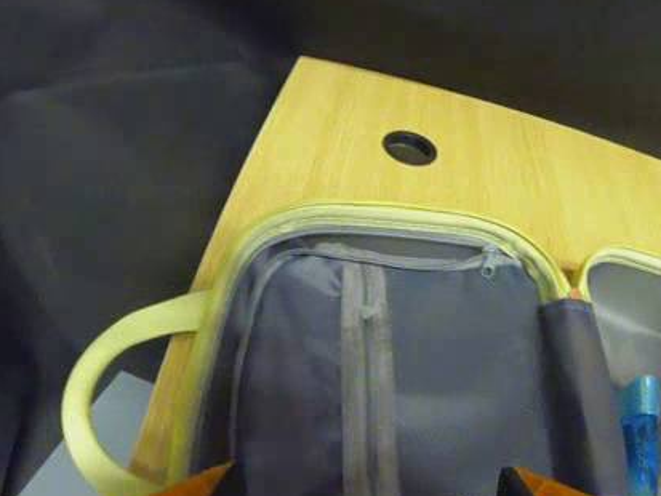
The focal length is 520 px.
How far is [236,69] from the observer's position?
61.1cm

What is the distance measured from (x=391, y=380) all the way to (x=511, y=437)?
3.33 inches

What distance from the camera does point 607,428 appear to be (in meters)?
0.25

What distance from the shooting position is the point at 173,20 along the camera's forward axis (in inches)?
20.94

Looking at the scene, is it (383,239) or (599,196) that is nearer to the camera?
(383,239)

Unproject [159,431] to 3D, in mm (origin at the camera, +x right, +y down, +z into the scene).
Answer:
(-102, 120, 271)

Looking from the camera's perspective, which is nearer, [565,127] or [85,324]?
[565,127]

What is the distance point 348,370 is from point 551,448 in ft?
0.45

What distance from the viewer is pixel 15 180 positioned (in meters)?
0.58

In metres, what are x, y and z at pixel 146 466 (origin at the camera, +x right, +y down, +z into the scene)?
(-0.107, 0.138, 0.253)

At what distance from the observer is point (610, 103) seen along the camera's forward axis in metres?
0.54

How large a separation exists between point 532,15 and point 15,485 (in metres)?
1.20

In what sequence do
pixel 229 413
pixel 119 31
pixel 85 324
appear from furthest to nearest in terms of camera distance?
pixel 85 324, pixel 119 31, pixel 229 413

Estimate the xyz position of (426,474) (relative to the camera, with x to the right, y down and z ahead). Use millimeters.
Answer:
(52, 144, 258)

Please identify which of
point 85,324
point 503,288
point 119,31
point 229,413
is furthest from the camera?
point 85,324

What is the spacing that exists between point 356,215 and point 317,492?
20.4 cm

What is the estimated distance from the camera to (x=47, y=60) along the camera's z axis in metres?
0.50

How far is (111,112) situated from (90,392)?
0.46m

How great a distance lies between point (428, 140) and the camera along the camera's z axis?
550 millimetres

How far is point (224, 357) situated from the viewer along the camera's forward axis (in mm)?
275

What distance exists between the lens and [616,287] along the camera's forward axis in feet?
1.26

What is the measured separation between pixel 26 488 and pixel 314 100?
1.00 m
